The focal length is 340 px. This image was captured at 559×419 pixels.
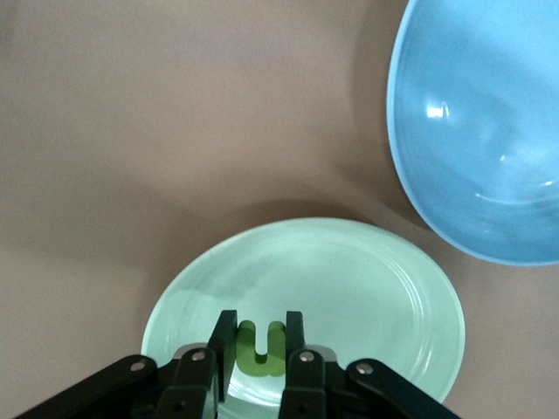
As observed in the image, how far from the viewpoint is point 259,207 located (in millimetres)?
196

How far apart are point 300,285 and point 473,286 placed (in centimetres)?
11.9

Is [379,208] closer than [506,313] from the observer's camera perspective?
Yes

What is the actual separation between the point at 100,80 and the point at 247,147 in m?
0.079

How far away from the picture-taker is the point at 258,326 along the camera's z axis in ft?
0.714

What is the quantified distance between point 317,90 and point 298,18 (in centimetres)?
3.5

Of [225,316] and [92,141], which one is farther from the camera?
[92,141]

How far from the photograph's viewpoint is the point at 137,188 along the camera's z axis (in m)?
0.186

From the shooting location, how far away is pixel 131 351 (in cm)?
22.4

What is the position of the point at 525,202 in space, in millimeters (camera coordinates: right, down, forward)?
(144, -7, 198)

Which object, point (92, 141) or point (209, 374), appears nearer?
point (209, 374)

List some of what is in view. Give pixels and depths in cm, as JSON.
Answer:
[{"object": "blue plate", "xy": [472, 131], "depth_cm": 18.4}, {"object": "green plate", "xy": [366, 289], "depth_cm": 21.3}, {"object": "green letter", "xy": [247, 358], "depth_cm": 14.8}]

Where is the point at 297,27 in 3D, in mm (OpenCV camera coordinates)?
(7, -91, 165)

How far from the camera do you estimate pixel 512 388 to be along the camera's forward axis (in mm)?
264

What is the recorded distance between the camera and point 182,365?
112mm

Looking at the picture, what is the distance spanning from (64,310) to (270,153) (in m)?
0.161

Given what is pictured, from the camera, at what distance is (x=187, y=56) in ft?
0.543

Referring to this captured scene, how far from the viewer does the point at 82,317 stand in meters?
0.212
